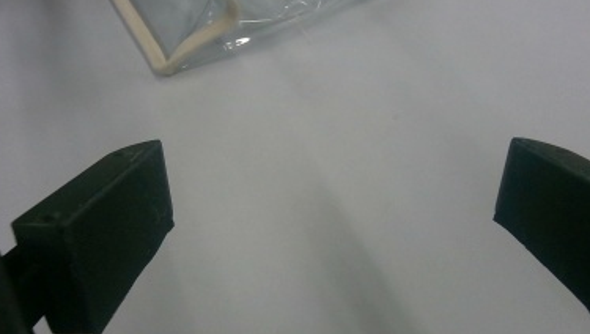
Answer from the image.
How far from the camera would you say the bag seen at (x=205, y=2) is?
It's roughly 278 mm from the lens.
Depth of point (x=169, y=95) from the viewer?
Its depth is about 229 mm.
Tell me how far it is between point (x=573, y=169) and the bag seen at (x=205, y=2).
Roughly 282 mm in a straight line.
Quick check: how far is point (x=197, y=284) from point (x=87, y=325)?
Around 108 mm, point to point.
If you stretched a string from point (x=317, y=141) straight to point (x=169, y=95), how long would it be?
approx 105 mm
